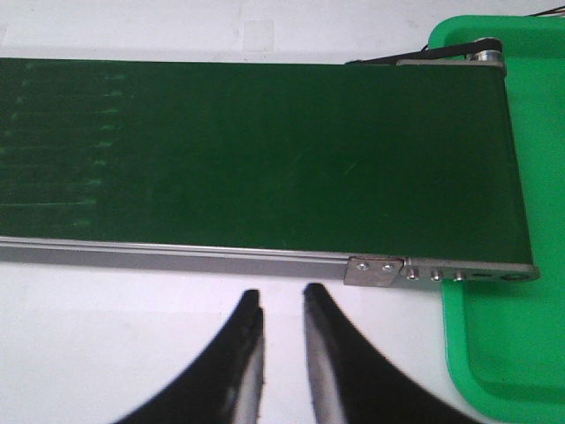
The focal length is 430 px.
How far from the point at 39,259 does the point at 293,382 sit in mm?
223

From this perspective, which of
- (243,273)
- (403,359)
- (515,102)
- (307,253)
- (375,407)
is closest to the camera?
(375,407)

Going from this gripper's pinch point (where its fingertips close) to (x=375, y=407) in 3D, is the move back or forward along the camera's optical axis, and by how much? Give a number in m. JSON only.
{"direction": "back", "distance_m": 0.053}

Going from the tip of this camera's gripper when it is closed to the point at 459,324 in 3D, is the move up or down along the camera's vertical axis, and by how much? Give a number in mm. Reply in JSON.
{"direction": "down", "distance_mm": 50}

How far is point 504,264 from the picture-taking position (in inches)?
10.31

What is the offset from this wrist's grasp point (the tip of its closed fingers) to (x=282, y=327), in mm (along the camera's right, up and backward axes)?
(-1, -61, -207)

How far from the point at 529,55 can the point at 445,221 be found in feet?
0.734

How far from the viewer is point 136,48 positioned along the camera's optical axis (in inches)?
17.10

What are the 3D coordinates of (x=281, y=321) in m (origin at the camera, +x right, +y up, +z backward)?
(0.001, -0.090, -0.325)

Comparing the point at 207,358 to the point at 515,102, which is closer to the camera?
the point at 207,358

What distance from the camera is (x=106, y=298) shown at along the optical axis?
13.30 inches

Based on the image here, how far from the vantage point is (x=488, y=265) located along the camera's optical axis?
26.2cm

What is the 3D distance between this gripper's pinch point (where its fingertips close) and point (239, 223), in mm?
169

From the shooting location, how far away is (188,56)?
1.402 ft

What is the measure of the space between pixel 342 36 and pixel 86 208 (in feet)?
0.940

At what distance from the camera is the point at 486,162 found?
0.290 meters

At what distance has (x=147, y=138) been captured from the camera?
30.9 cm

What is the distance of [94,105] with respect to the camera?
1.057 feet

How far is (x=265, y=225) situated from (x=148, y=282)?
121 mm

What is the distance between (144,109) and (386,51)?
0.235 meters

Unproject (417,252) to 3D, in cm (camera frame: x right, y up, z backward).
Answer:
(8.4, -3.1, -26.8)

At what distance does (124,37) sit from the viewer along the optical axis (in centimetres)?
44.0

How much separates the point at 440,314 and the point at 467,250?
2.98 inches

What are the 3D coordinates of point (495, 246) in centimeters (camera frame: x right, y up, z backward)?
(13.1, -2.7, -26.7)

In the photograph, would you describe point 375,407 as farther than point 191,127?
No

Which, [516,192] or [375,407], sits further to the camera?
[516,192]

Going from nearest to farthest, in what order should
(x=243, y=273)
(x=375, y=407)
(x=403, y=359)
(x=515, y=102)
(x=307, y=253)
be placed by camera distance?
(x=375, y=407), (x=307, y=253), (x=403, y=359), (x=243, y=273), (x=515, y=102)
